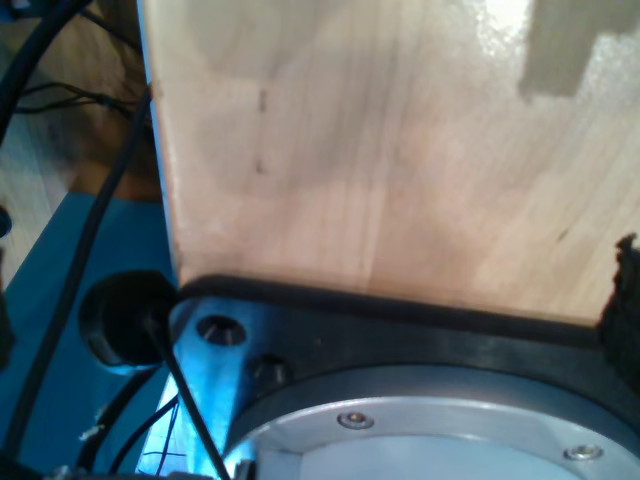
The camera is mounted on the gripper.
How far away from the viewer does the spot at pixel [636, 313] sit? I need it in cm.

12.3 cm

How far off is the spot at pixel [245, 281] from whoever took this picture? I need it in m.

0.133 m

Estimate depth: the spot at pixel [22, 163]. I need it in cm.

114.3 cm

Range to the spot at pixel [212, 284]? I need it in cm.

13.3 cm

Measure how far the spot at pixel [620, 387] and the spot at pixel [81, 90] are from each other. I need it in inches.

40.5 in

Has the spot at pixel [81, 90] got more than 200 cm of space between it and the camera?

no

